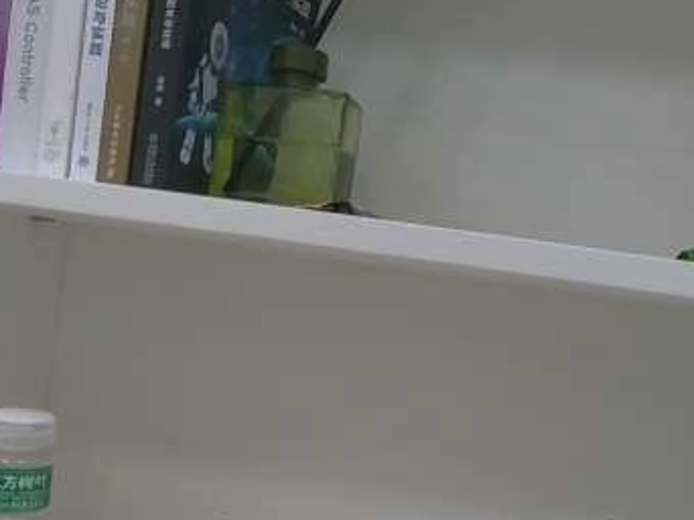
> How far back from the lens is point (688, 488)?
Somewhere near 61 cm.
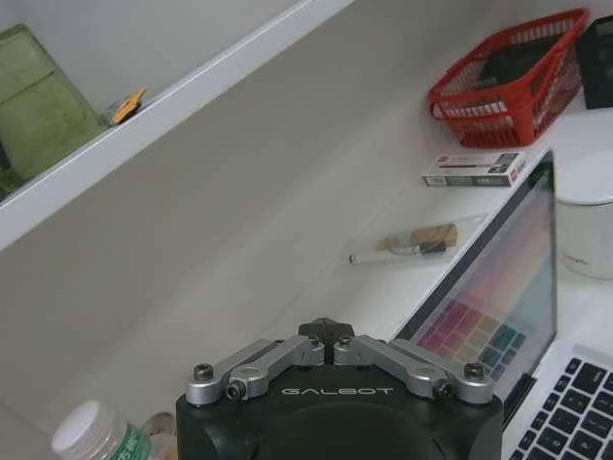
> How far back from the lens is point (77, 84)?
Somewhere near 42 cm.
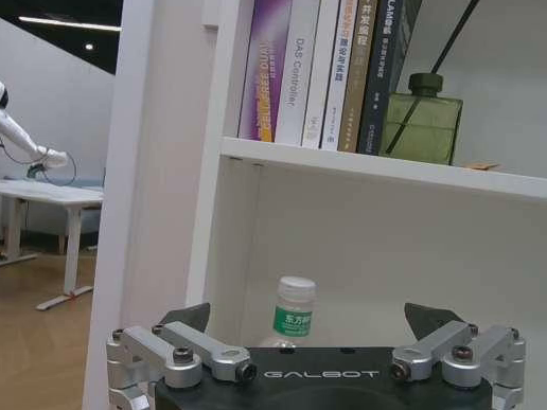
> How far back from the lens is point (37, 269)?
Somewhere near 352 cm.
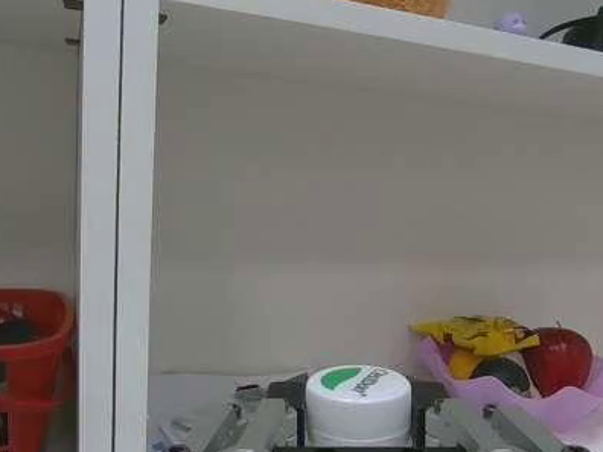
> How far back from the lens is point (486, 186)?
Somewhere near 71 cm.
